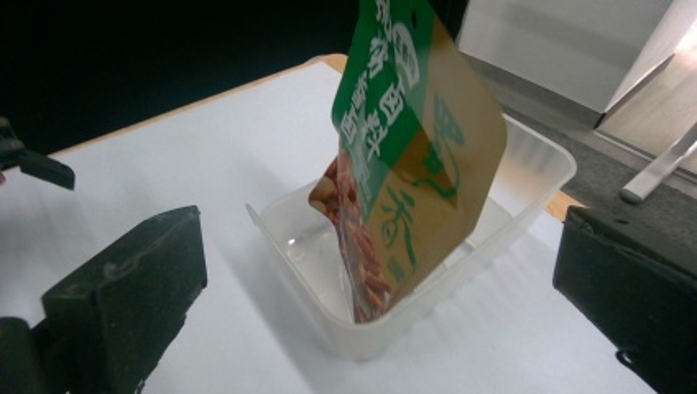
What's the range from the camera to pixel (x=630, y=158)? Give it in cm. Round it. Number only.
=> 139
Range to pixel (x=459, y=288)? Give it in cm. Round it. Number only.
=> 30
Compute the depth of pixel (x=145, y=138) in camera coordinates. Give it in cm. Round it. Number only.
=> 44
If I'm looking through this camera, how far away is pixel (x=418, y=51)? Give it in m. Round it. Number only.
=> 0.14
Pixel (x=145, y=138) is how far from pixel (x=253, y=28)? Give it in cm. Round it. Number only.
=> 88
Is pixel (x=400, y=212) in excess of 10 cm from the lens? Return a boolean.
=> True
